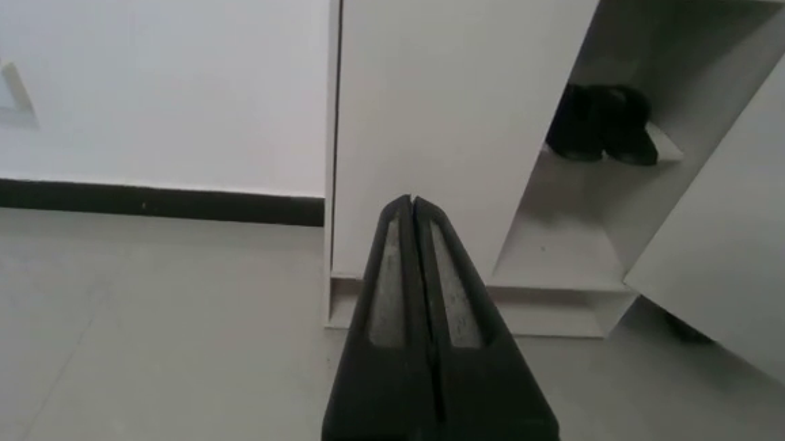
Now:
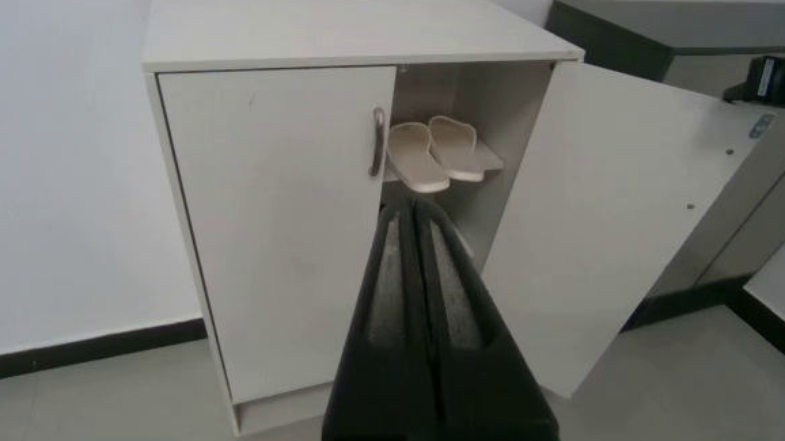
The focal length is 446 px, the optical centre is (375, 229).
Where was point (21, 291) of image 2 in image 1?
[152, 113]
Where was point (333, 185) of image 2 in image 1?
out of view
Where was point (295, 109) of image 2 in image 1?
out of view
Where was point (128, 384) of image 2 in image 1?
[231, 250]
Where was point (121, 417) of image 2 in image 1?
[218, 278]
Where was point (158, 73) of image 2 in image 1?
out of view
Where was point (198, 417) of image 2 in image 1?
[297, 300]
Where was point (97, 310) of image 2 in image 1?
[218, 158]
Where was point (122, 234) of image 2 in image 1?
[262, 61]
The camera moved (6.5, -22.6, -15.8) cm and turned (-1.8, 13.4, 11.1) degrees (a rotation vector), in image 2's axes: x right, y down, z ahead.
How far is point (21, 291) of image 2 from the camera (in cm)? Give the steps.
Match in image 1: (152, 113)
Lens distortion: small
With the camera's turn undone = (152, 113) rotated by (1.8, -13.4, -11.1) degrees = (-26, 141)
Shift in y = 141 - 291 = -150 px
Pixels from centre = 141 - 229 = -88 px
Depth = (focal length · move down - pixels from centre · move ahead) / shift = (446 · (-22.6) - (-88) · (-15.8)) / (-150) = (-10079.6 - 1390.4) / (-150) = -11470 / (-150) = 76.5 cm
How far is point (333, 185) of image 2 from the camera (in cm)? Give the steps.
Match in image 1: out of view, so can't triangulate
Depth ≈ 50.6 cm
